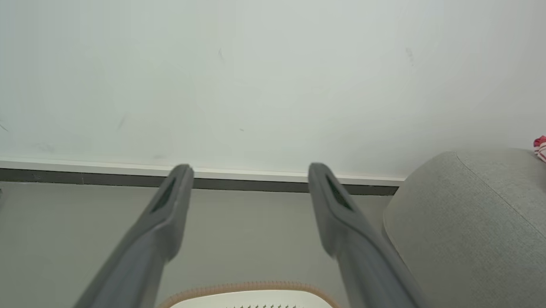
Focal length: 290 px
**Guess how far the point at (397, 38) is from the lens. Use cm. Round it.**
I'd estimate 66 cm.

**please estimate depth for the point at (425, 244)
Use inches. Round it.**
The point at (425, 244) sits about 22 in away.

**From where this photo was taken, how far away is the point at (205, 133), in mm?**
The point at (205, 133) sits about 696 mm away.

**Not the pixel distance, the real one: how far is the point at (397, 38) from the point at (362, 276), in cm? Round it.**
Looks like 70 cm.

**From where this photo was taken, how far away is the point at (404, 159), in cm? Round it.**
Roughly 90 cm from the viewpoint.

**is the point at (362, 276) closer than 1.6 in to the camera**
nope

